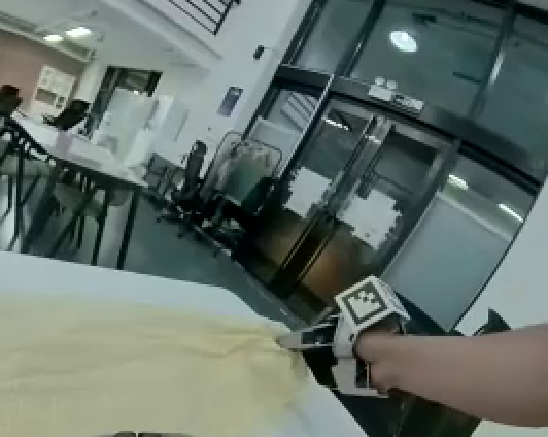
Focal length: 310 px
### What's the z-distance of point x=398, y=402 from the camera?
It's 92.6 cm away.

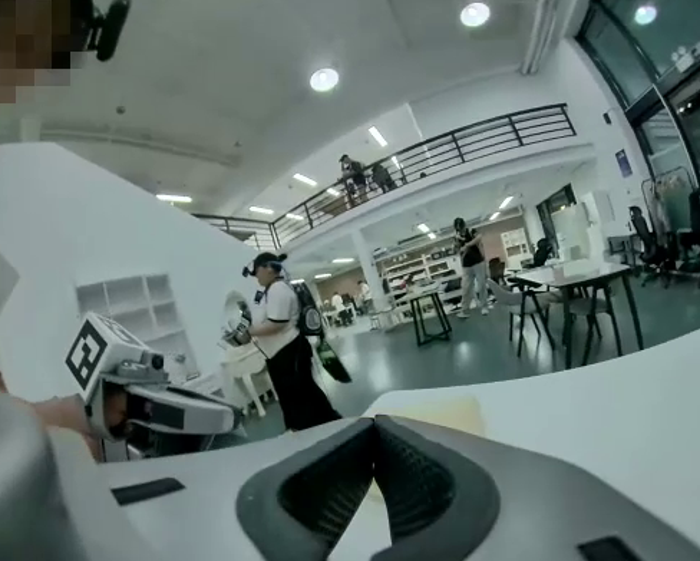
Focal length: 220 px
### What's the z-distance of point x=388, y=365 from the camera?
It's 270.0 cm away.

